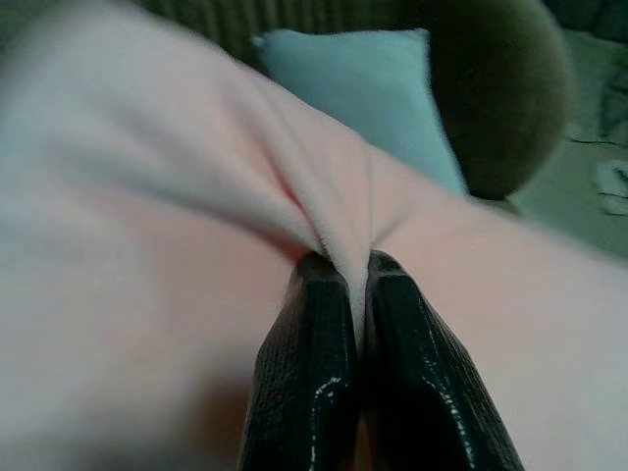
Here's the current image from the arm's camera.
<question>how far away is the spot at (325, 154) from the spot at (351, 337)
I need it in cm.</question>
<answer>5.3 cm.</answer>
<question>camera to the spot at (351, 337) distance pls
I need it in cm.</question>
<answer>6.9 cm.</answer>
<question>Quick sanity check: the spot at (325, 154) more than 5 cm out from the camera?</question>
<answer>Yes.</answer>
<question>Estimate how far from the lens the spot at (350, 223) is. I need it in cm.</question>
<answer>9.0 cm.</answer>
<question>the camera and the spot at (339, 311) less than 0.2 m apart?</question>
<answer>Yes.</answer>
